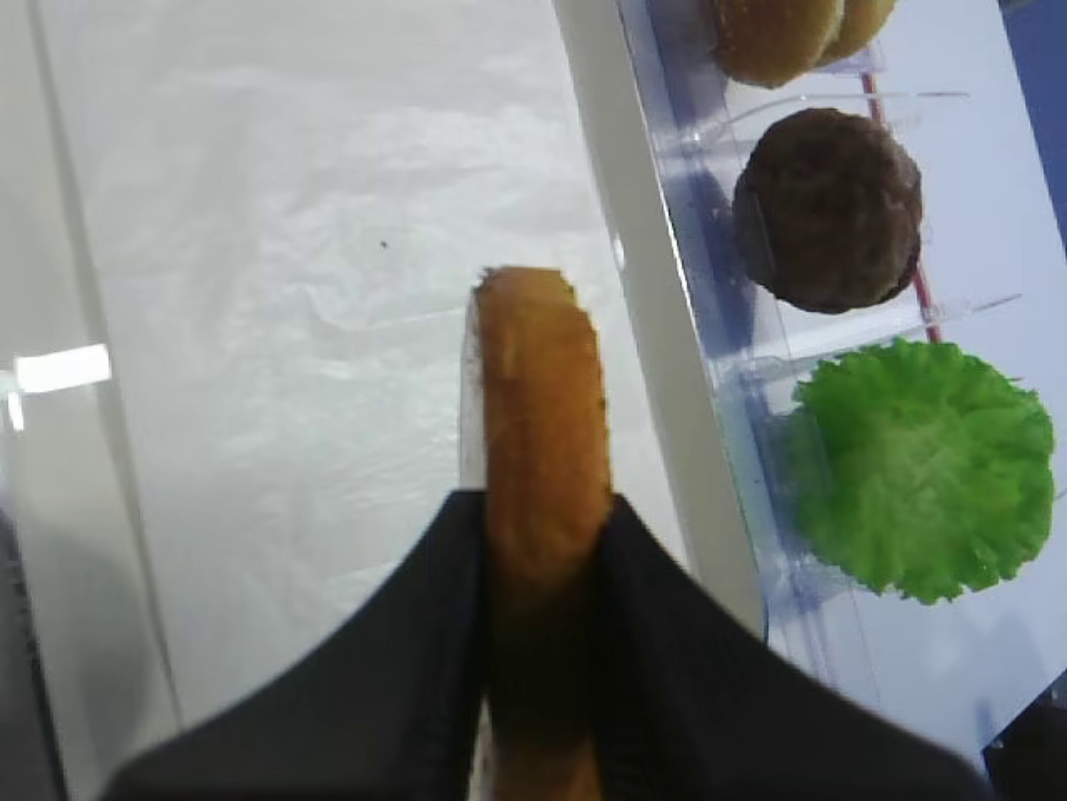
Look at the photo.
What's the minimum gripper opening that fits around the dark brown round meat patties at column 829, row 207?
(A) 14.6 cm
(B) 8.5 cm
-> (B) 8.5 cm
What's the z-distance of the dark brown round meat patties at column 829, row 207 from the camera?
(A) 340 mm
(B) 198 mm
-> (A) 340 mm
